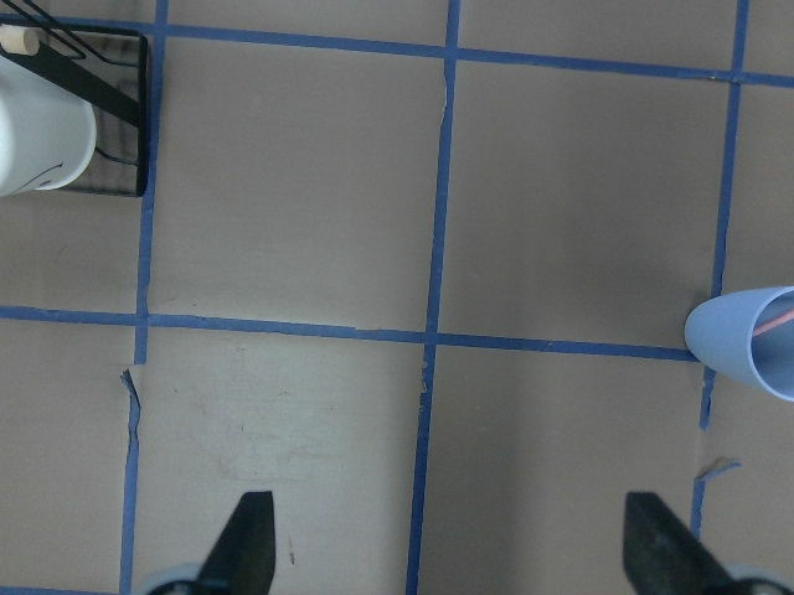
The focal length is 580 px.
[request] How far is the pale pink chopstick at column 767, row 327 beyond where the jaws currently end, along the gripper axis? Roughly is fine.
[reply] Approx. 27 centimetres.
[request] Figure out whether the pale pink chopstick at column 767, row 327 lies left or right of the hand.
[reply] Right.
